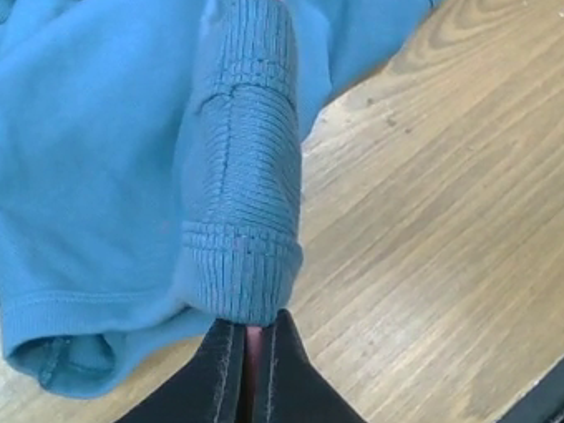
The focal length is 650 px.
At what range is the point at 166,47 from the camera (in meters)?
0.31

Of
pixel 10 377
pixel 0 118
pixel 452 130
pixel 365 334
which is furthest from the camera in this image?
pixel 452 130

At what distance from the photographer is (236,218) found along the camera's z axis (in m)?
0.13

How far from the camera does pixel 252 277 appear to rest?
0.12 meters

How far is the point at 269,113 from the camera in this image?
133 millimetres

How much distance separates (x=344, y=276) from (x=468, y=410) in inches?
3.95

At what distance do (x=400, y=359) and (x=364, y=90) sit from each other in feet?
0.49

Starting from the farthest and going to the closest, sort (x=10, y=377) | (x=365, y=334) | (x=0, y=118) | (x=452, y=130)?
(x=452, y=130) → (x=365, y=334) → (x=10, y=377) → (x=0, y=118)

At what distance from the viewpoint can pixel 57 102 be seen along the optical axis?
11.58 inches

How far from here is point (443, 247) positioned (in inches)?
14.15

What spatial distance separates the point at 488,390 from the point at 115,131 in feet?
0.78

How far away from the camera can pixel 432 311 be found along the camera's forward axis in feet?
1.15

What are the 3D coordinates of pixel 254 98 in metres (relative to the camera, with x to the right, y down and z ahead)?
(-0.005, -0.023, 0.133)

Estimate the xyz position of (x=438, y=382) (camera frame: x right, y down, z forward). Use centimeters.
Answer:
(8.5, 9.2, 34.6)

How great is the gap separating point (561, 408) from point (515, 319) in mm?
59

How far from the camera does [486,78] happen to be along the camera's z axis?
38.3 centimetres

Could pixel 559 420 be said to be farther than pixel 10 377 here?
Yes

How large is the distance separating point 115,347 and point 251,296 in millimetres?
179

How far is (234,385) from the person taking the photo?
9.7 centimetres

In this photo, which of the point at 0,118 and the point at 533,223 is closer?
the point at 0,118

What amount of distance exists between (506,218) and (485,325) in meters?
0.06

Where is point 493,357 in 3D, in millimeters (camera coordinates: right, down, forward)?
(117, 81, 355)

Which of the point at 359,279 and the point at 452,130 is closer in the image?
the point at 359,279
